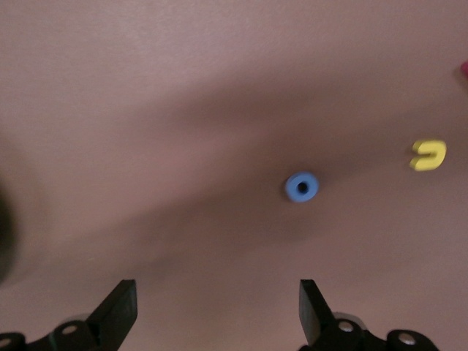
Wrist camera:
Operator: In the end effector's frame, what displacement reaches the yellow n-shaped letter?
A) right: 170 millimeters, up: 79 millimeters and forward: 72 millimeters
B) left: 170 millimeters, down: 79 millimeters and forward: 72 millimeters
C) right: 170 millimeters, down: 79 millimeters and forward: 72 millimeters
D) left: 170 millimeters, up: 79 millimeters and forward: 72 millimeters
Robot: A
